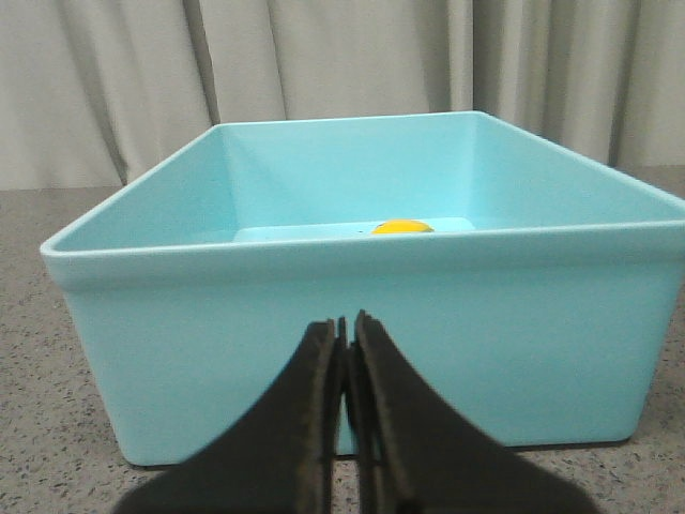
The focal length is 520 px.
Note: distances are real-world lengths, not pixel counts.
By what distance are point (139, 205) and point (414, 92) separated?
46.0 cm

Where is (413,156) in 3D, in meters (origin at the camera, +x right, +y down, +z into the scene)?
(0.064, -0.070, 0.481)

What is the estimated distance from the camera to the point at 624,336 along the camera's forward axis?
19.7cm

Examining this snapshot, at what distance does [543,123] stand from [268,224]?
1.398 ft

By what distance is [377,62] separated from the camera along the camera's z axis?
2.100 feet

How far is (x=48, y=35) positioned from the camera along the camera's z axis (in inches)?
24.68

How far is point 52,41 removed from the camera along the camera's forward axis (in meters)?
0.63

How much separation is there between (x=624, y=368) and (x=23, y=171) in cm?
73.0

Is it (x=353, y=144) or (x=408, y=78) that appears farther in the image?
(x=408, y=78)

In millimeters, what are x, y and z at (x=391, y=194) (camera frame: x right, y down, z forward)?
(45, -36, 491)

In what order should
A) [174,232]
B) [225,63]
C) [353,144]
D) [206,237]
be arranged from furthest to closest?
[225,63] > [353,144] > [206,237] > [174,232]

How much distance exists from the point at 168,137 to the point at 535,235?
578 millimetres

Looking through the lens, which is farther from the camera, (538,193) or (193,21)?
(193,21)

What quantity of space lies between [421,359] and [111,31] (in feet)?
2.01

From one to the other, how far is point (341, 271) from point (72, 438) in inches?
6.29

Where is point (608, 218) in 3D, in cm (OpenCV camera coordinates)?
(12.4, -0.7, 24.8)

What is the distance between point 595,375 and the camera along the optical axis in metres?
0.20

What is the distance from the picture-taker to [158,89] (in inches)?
25.23

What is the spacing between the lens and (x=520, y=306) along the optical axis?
191 millimetres

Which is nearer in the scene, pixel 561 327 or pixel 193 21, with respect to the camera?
pixel 561 327

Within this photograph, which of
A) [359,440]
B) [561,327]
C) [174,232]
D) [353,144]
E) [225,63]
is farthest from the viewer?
[225,63]

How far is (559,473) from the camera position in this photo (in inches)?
8.25

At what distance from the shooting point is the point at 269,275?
184 mm
